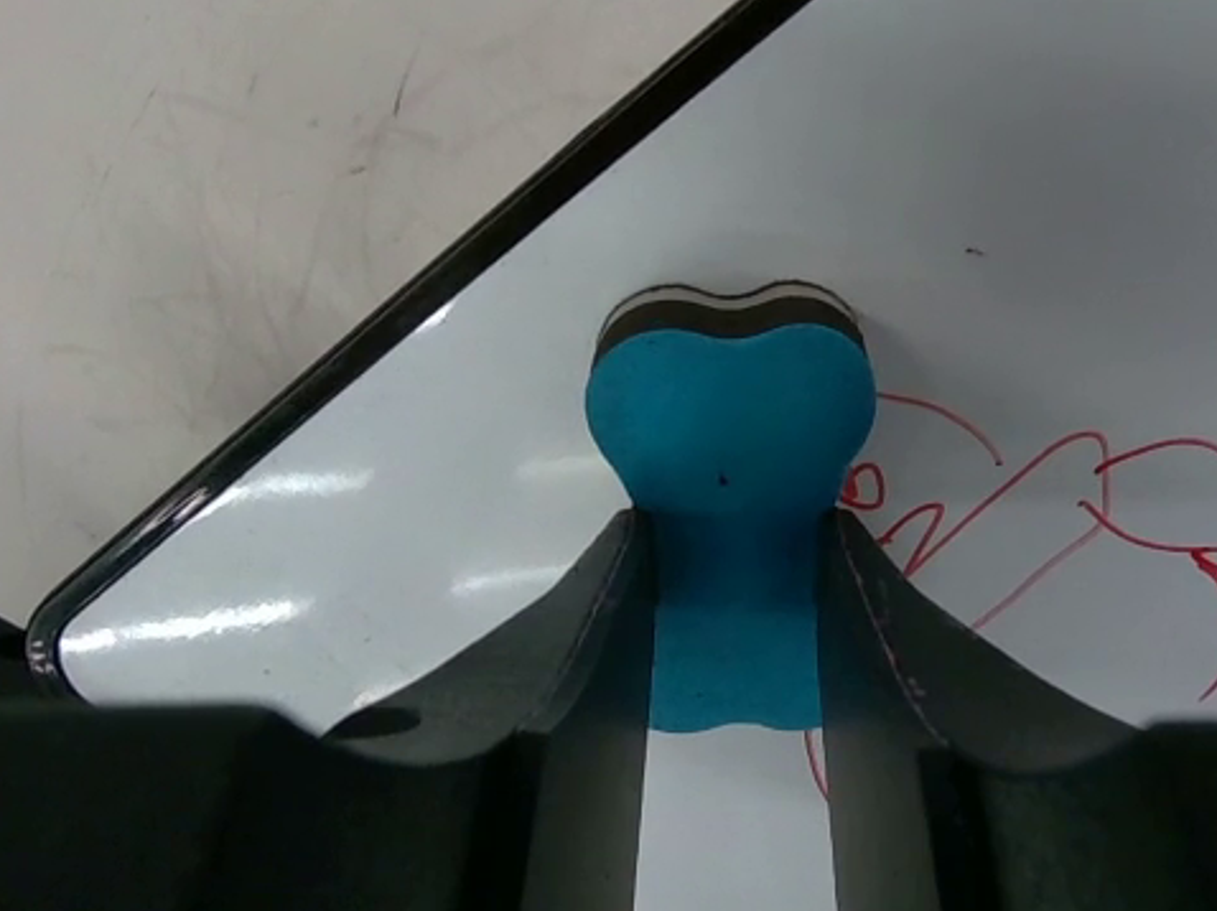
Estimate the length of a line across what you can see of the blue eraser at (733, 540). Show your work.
True size ≈ 6.8 cm
Edges: (728, 297), (737, 722)
Size in the image = √((737 − 728)² + (722 − 297)²) = 425 px
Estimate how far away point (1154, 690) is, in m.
0.194
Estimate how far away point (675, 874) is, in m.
0.213
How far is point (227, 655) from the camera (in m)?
0.181
